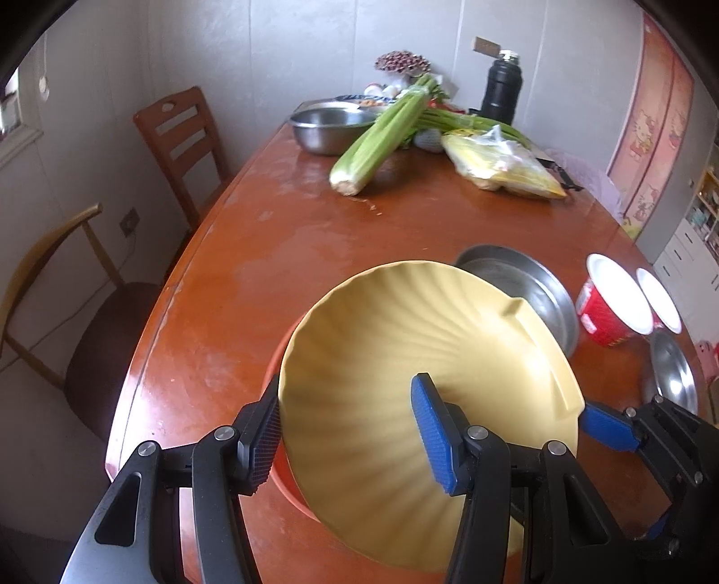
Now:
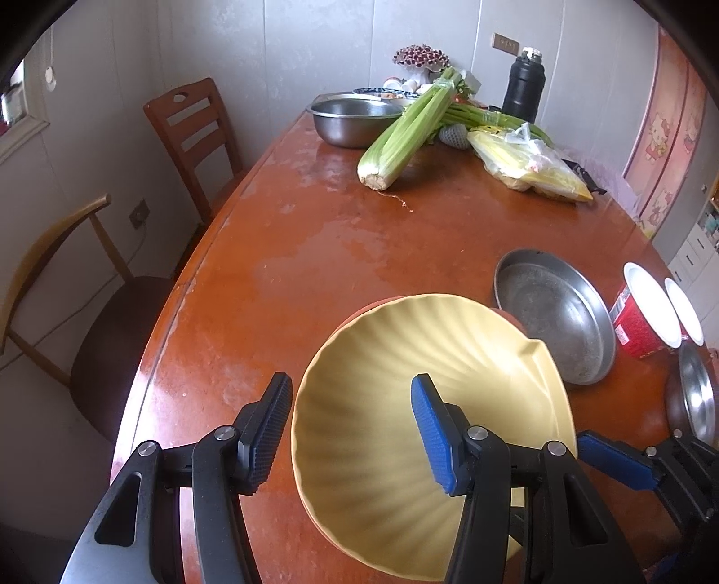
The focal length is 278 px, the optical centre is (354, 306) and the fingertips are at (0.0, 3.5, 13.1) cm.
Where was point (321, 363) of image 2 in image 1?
[299, 346]
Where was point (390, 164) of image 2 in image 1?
[360, 170]
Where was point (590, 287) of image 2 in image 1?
[553, 278]
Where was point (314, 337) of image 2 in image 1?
[285, 328]
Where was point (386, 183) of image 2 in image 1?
[356, 189]
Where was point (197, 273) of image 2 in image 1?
[184, 275]
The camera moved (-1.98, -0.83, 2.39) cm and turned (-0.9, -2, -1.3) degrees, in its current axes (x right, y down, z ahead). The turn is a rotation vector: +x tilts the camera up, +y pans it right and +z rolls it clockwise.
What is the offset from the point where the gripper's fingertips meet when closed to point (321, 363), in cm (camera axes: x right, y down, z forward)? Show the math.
In image 1: (299, 346)
Lens distortion: too large to triangulate
Estimated depth ~ 14.0 cm
Right of the camera = (x - centre x) * depth / focal length = (321 - 354) * 14.0 / 278 = -1.7 cm
Down from the camera = (y - centre y) * depth / focal length = (363 - 306) * 14.0 / 278 = 2.9 cm
From the fingertips = (right, down, depth) - fingertips = (-1.7, 2.9, 14.0) - (0.0, 3.5, 13.1) = (-1.7, -0.6, 0.9) cm
Between the fingers? maybe
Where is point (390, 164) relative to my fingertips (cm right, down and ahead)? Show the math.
In image 1: (360, 170)
Lens distortion: too large to triangulate
Estimated depth ~ 27.8 cm
Right of the camera ~ 4.0 cm
Down from the camera ~ -15.9 cm
From the fingertips = (right, down, depth) - fingertips = (4.0, -15.9, 27.8) - (0.0, 3.5, 13.1) = (4.0, -19.4, 14.7) cm
Between the fingers? no
